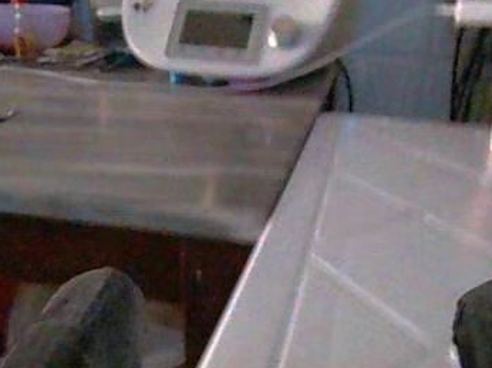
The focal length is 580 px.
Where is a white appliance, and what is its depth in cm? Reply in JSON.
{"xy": [260, 26], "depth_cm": 66.3}
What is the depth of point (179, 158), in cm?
42.5
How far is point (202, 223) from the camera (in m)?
0.35
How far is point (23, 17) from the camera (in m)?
0.81
